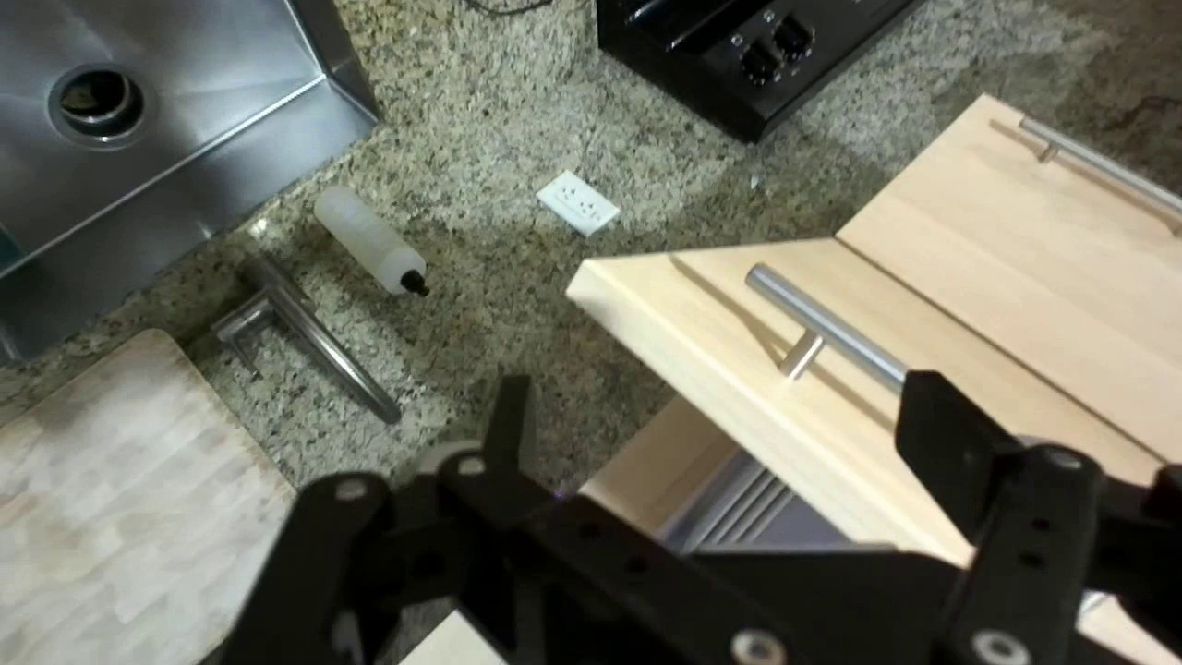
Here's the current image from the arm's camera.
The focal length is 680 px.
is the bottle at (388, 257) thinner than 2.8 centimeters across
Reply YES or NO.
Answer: NO
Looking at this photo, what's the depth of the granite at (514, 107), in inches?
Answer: 42.3 inches
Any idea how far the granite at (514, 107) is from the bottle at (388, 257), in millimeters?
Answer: 362 millimeters
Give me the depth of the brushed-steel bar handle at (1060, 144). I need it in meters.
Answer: 0.627 meters
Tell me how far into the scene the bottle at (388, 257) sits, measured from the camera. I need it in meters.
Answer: 0.864 meters
